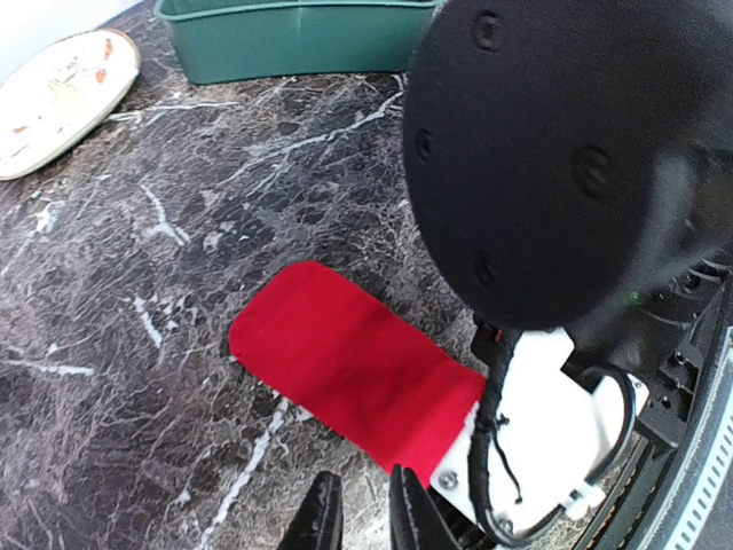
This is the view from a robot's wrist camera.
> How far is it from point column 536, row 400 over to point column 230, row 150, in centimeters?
approximately 27.0 centimeters
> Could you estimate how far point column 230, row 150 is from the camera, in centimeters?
approximately 28.5 centimeters
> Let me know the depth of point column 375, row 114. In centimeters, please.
approximately 31.0 centimeters
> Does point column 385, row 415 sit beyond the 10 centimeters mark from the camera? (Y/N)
Y
